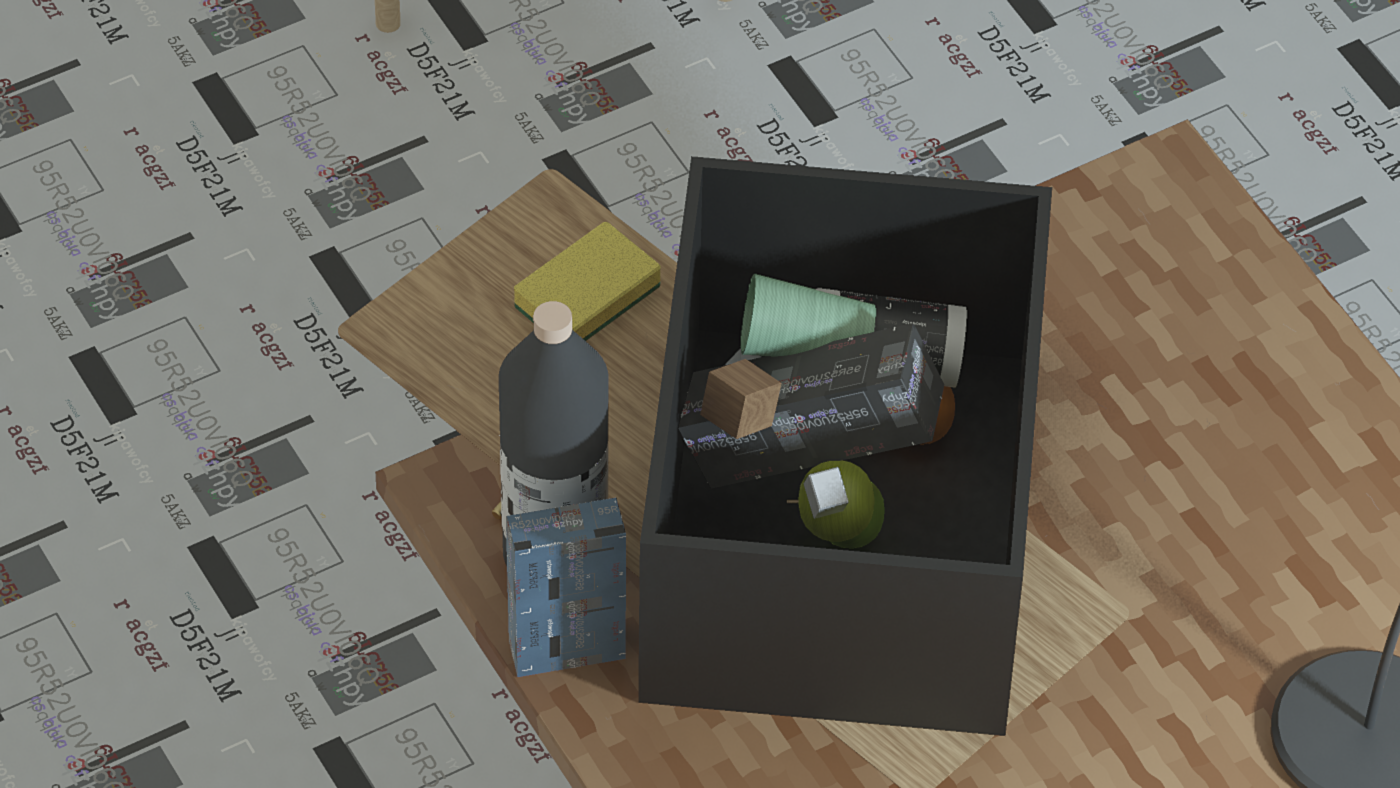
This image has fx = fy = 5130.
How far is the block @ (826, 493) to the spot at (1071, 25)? 1.7 m
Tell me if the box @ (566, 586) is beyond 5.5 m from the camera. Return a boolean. false
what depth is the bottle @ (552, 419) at 4.1 m
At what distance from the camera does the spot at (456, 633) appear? 5.2 m
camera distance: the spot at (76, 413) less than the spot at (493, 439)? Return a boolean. false
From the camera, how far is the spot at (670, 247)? 5.5 m
